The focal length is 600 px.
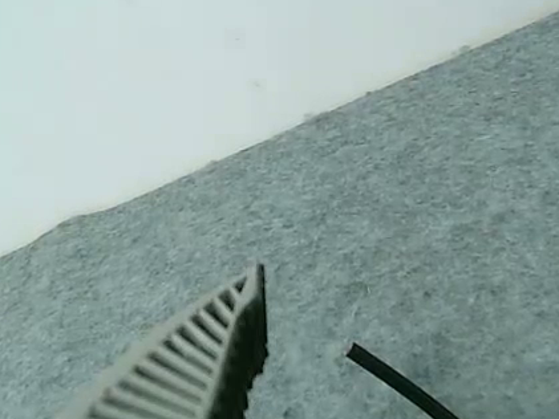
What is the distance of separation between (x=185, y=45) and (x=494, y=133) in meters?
0.205

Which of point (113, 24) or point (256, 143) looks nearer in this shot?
point (113, 24)

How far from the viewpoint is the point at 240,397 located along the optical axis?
0.338 ft

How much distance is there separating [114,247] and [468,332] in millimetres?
245

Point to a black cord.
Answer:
(437, 417)

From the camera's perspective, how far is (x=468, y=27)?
1.396 ft

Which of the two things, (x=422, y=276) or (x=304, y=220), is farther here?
(x=304, y=220)

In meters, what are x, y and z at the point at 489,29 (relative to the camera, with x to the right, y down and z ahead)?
(0.155, -0.133, 0.429)

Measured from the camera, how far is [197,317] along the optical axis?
0.106 metres

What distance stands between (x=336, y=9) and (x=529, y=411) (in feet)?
0.921

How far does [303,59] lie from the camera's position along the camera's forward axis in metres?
0.415

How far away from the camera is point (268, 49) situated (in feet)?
1.333

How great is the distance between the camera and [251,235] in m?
0.361

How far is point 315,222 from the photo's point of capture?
1.136 feet

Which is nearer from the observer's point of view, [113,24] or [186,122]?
[113,24]

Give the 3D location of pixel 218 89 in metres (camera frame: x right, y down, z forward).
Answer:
(-0.042, -0.084, 0.418)

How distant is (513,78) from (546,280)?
0.169 m

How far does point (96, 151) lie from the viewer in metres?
0.429
